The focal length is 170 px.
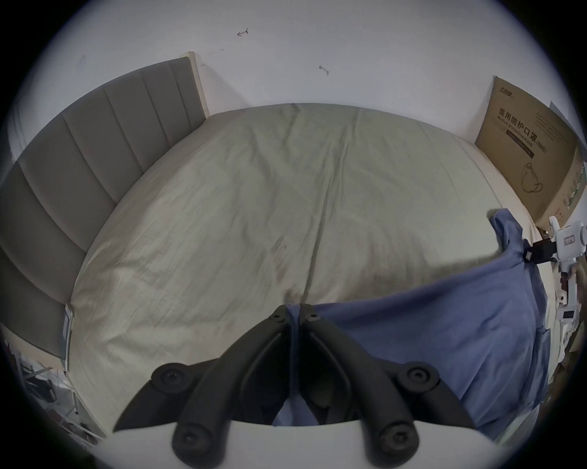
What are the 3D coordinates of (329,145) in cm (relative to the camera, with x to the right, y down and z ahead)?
(8.2, -20.4, 35.6)

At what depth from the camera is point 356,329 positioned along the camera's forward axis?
151 mm

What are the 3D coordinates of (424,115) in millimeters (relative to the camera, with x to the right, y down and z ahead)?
(634, -582, 545)

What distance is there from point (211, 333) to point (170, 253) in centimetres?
13.6

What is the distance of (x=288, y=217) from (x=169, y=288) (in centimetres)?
19.1

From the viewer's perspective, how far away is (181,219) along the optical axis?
25.3 centimetres

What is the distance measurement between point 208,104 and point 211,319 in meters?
0.966

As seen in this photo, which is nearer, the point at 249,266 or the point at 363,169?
the point at 249,266

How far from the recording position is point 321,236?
0.217 m

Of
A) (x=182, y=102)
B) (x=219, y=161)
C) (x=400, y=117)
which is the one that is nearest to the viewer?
(x=219, y=161)

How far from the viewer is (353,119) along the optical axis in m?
0.479

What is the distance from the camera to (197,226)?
0.790 feet

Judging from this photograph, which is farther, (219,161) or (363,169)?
(219,161)

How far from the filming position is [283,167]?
31.0cm

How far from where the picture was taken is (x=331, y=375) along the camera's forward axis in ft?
0.189

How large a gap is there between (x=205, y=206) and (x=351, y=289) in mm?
252

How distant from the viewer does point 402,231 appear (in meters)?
0.214

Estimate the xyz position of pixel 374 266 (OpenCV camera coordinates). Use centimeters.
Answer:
(9.6, 3.7, 18.9)

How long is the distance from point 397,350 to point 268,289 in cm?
15.7

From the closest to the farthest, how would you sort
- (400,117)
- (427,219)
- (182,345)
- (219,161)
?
(182,345) < (427,219) < (219,161) < (400,117)

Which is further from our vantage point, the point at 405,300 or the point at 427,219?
the point at 427,219

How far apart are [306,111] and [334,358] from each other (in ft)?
2.272

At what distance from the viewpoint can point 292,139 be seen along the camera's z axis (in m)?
0.383
